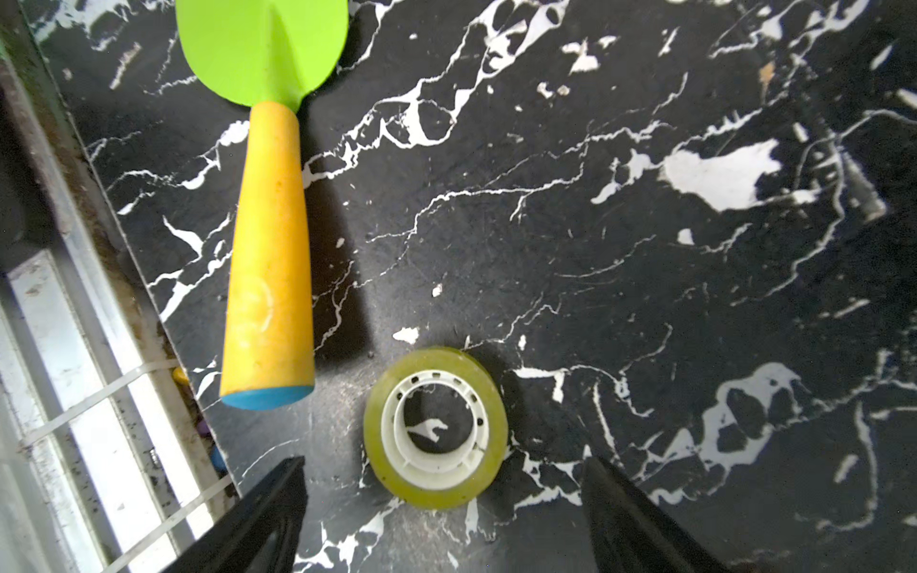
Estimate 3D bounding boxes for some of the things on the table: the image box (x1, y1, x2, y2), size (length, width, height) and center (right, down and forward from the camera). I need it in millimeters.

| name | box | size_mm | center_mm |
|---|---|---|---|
| clear tape roll | [363, 348, 508, 509] | [48, 46, 18] | [-7, 44, 113] |

